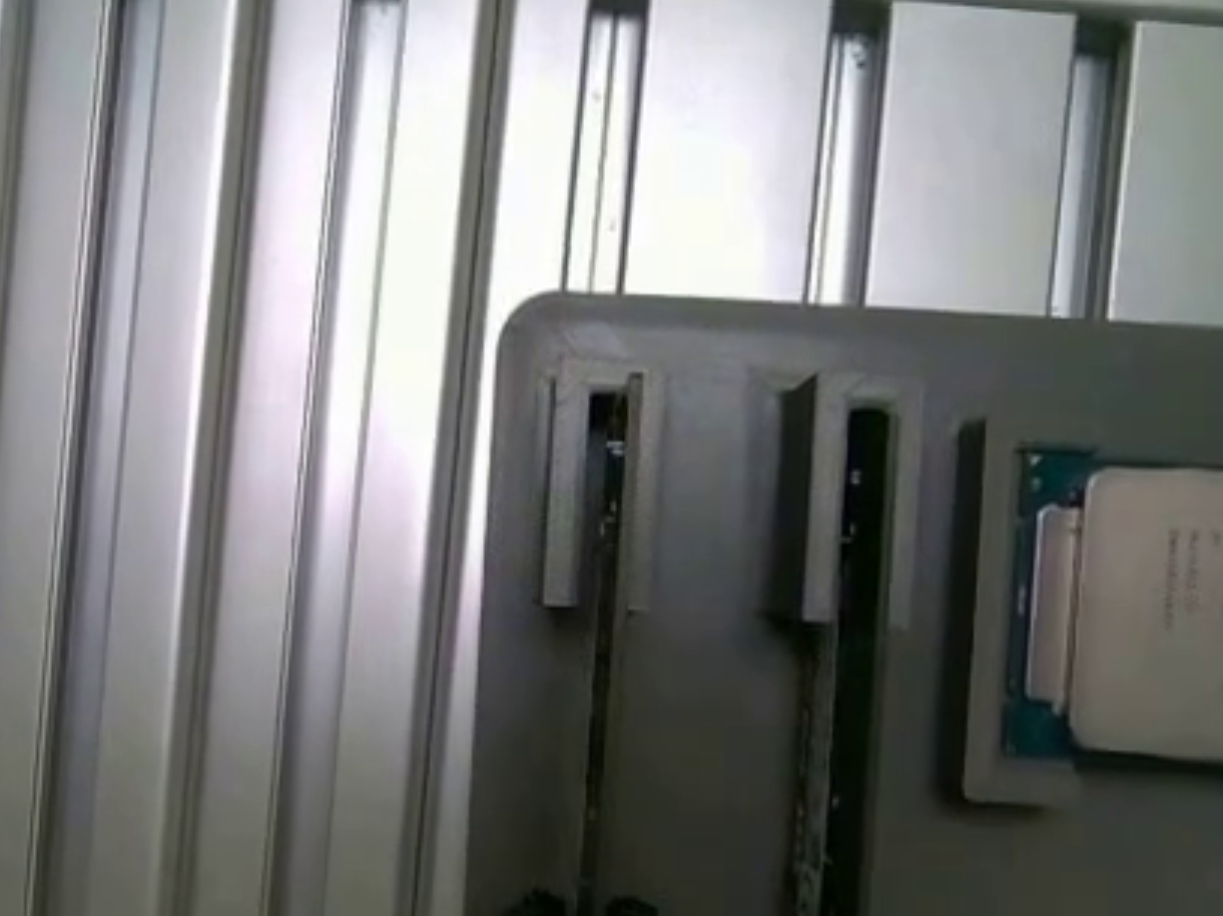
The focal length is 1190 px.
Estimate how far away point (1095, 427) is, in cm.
18.0
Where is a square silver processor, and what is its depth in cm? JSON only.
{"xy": [1209, 569], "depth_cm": 16.7}
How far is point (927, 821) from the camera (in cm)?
18.3
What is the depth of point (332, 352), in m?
0.197
